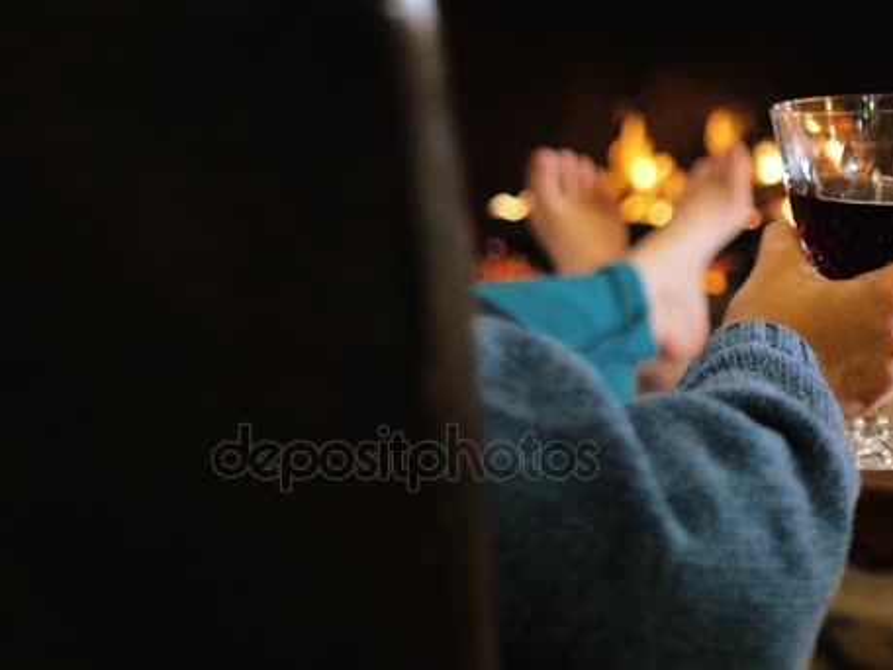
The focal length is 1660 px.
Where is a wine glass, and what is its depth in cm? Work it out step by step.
Pixel: (864, 208)
Opposite edges: (852, 95), (892, 467)
Size in the image = √((892 - 852)² + (467 - 95)²) = 374 px
Actual size ≈ 17.2 cm
Distance from the camera = focal length × actual size / size in the image = 1660 × 17.2 / 374 = 76.3 cm
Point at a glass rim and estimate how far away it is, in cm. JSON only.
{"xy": [882, 96], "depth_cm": 75.6}
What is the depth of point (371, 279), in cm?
45.7
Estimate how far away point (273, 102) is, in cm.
44.9
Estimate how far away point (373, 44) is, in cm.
44.7
